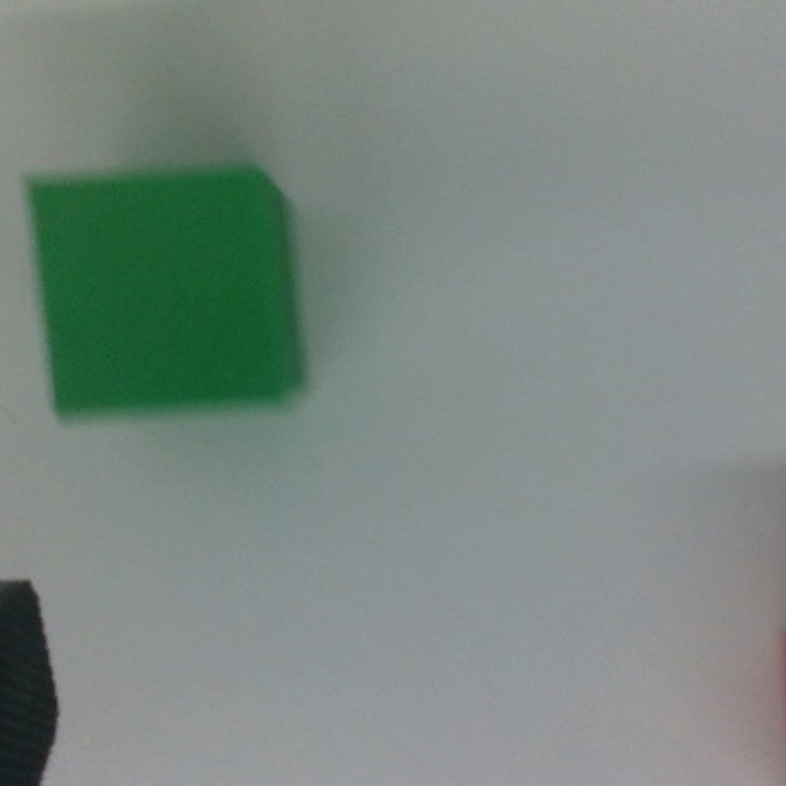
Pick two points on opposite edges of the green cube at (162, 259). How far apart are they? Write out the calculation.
Physical span ≈ 4.7 cm
Edges: (157, 173), (173, 404)
Span in pixels = √((173 − 157)² + (404 − 173)²) = 232 px
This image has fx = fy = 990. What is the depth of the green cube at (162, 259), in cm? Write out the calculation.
Depth = focal length × physical span / span in pixels = 990 × 4.7 / 232 = 20.1 cm
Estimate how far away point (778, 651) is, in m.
0.261
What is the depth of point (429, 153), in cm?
25.3
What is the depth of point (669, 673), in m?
0.262
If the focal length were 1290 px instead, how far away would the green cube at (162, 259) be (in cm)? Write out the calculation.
Depth = focal length × physical span / span in pixels = 1290 × 4.7 / 232 = 26.1 cm
